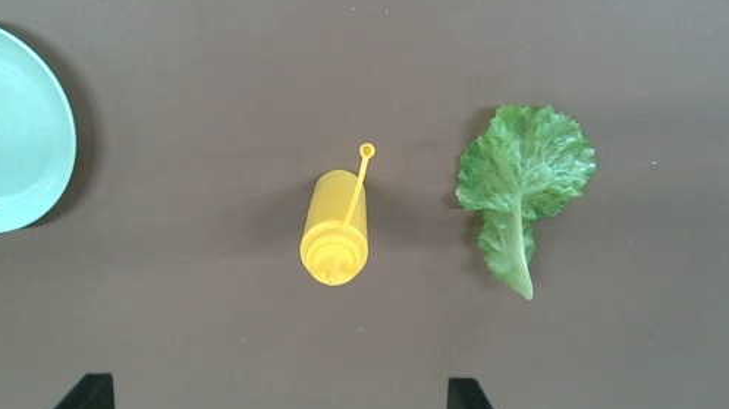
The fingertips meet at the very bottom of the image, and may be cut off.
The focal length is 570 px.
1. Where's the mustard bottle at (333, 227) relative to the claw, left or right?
right
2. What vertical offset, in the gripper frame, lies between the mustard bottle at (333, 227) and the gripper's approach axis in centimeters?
0.3 cm up
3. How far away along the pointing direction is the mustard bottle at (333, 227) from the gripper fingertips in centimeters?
23.2 cm
